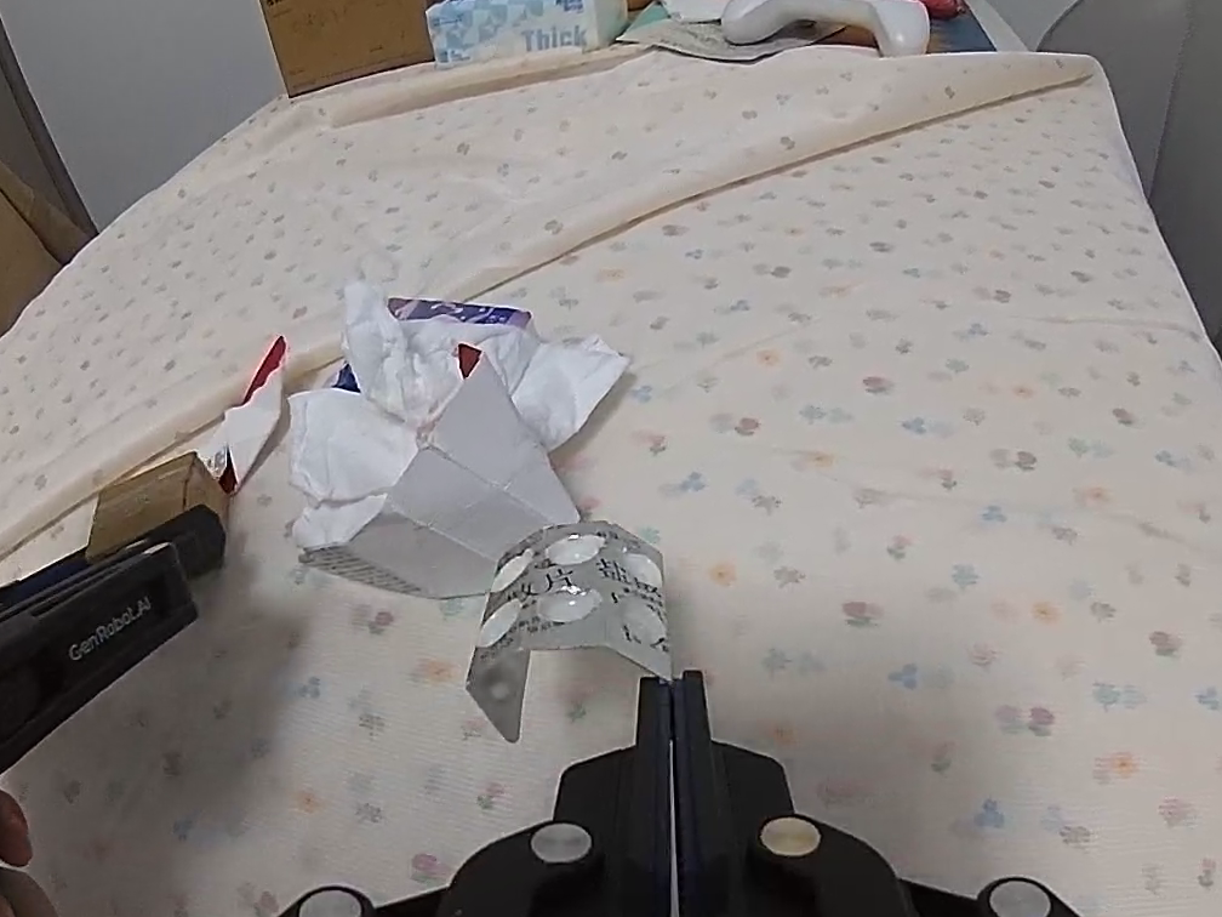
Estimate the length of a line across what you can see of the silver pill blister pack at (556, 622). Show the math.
Physical size ≈ 3.9 cm
Opposite edges: (472, 657), (664, 580)
Size in pixels = √((664 - 472)² + (657 - 580)²) = 207 px
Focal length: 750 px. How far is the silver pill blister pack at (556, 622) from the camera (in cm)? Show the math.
Depth = focal length · physical size / size in pixels = 750 · 3.9 / 207 = 14.1 cm
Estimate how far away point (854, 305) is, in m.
0.268
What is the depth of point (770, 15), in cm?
45.8
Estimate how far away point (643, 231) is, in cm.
31.2
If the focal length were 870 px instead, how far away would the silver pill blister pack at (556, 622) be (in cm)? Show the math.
Depth = focal length · physical size / size in pixels = 870 · 3.9 / 207 = 16.4 cm
